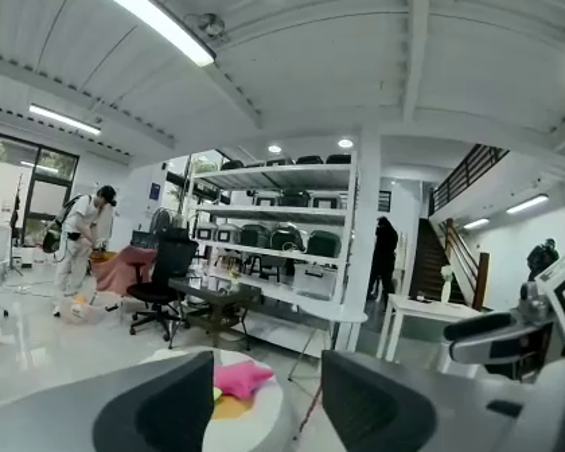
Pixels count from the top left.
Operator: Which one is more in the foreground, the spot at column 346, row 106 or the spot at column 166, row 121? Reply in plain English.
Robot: The spot at column 346, row 106, by the look of it.
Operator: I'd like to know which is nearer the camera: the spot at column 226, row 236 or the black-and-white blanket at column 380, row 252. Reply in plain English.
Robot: The camera can't see the black-and-white blanket from here.
